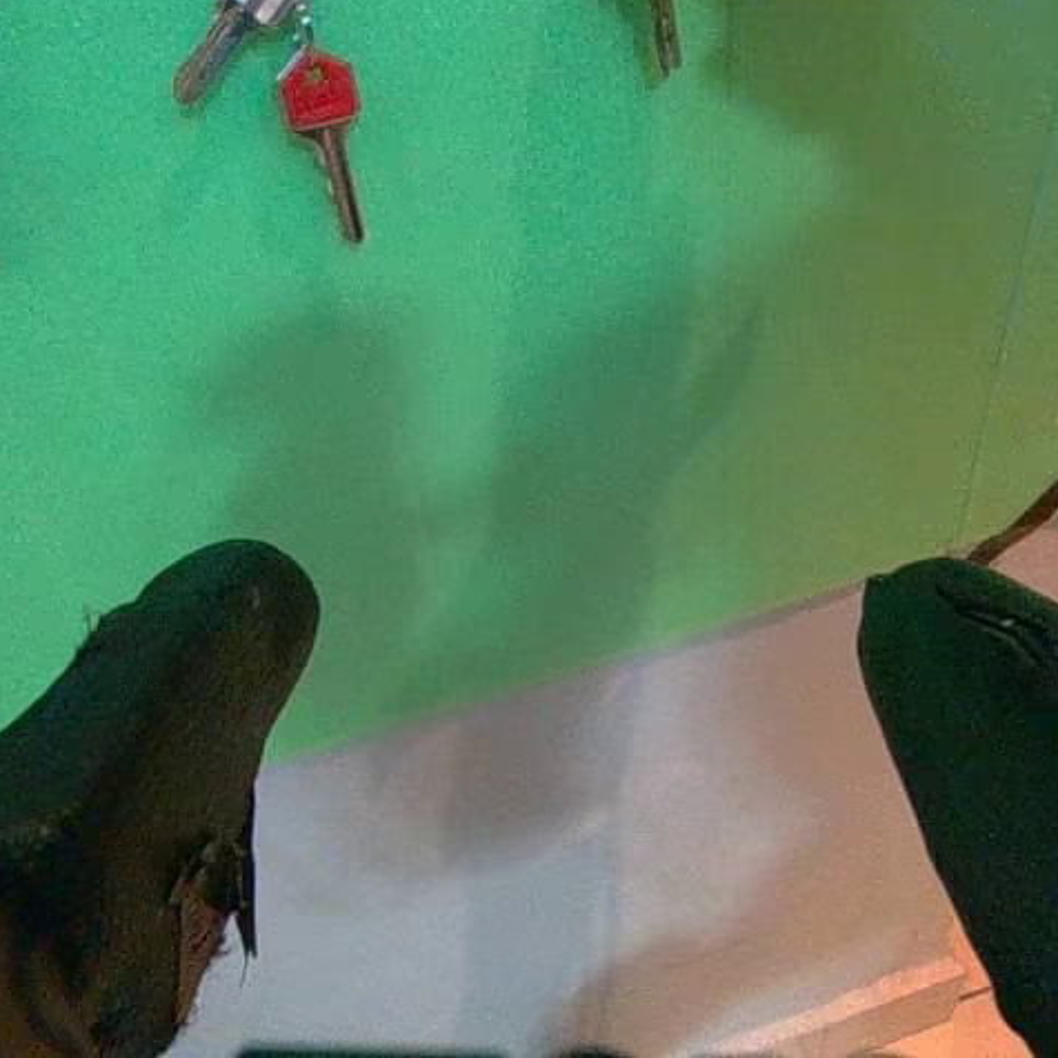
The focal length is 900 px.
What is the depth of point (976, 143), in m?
0.288
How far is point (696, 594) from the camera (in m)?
0.379
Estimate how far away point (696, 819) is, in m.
0.488
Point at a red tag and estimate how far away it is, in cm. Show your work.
Position in the image: (316, 81)
Opposite edges: (280, 96), (354, 79)
Apparent size = √((354 - 280)² + (96 - 79)²) = 76 px
True size ≈ 1.9 cm
Distance = focal length · true size / apparent size = 900 · 1.9 / 76 = 22.5 cm
